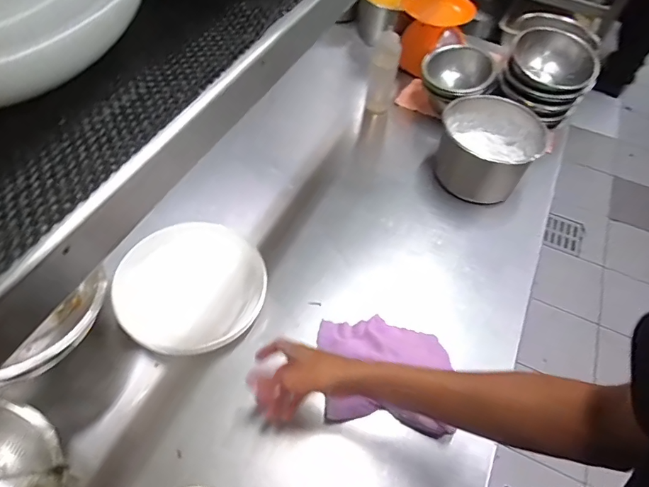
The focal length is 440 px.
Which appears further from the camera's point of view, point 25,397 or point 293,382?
point 25,397

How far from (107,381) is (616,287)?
1879mm

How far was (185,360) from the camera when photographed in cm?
65.6

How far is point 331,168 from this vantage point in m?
0.88

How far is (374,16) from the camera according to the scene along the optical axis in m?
1.13

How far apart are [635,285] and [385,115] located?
4.756 feet

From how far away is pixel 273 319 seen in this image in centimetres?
70.2

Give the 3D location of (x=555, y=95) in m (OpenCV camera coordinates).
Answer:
(0.455, -0.292, 0.870)

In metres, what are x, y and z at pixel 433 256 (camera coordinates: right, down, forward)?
(0.199, 0.024, 0.805)

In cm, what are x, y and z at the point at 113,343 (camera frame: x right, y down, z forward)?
(-31.7, 15.0, 66.1)

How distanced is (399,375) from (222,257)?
0.35 meters

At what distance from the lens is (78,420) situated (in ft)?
2.03

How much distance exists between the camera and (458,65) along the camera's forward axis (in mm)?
976

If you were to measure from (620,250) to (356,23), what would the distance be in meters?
1.54

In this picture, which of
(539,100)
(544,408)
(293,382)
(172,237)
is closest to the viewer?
(544,408)

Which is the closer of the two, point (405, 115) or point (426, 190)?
point (426, 190)

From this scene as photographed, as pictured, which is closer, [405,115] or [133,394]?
[133,394]

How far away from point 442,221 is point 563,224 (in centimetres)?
139.8

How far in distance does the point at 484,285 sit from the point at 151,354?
0.56 meters

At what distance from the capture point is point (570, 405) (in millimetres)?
427

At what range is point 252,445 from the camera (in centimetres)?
60.6

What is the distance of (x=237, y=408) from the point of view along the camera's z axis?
63.5 centimetres

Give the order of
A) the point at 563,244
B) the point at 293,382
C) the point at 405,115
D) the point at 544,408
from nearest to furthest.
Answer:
the point at 544,408
the point at 293,382
the point at 405,115
the point at 563,244
